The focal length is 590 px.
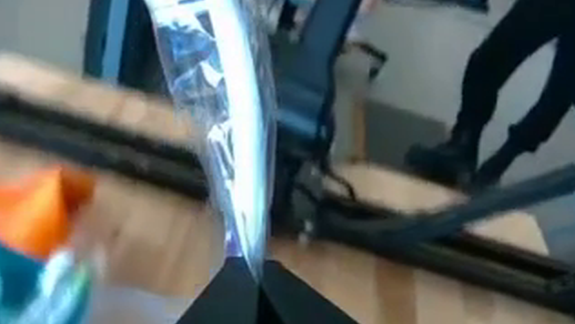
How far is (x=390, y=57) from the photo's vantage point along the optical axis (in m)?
3.57

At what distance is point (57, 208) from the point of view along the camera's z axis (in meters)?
0.49

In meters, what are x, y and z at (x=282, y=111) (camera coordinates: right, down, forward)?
(-0.007, -0.049, 0.593)

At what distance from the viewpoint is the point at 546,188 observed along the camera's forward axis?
23.83 inches

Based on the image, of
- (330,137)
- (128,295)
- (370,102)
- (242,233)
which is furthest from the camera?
(370,102)

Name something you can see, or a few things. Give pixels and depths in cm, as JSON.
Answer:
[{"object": "wrapped white-bristled toothbrush", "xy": [199, 35], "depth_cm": 11.0}]

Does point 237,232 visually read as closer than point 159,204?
Yes

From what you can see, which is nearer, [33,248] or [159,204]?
[33,248]

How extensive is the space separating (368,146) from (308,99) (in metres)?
2.19

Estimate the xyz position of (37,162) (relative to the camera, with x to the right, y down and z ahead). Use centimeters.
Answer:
(-27.8, 0.0, 62.3)

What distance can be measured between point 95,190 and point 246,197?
54.7 cm

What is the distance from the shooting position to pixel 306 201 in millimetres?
659

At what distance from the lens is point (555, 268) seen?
700 mm

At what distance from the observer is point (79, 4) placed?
3144 mm

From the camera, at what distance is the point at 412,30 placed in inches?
157.31

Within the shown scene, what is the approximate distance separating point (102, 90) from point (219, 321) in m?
0.75

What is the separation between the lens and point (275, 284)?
0.307 ft

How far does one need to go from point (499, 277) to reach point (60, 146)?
50.8 centimetres
